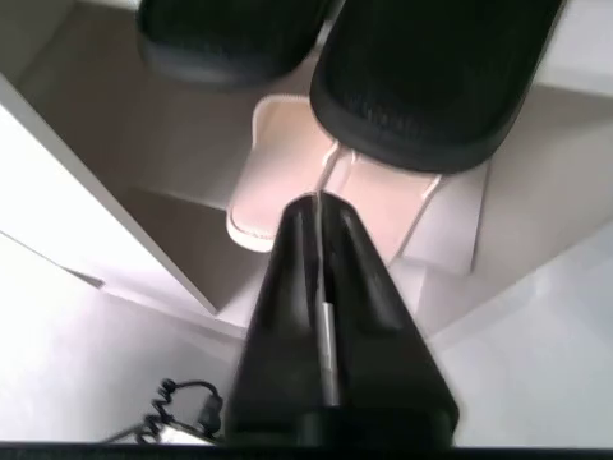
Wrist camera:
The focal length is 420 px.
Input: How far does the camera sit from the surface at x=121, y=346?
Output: approx. 723 mm
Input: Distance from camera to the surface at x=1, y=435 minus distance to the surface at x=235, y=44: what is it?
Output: approx. 517 mm
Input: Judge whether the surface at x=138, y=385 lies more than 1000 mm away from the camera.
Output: no
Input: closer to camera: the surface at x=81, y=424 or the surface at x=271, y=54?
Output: the surface at x=271, y=54
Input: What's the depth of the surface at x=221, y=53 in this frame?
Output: approx. 189 mm
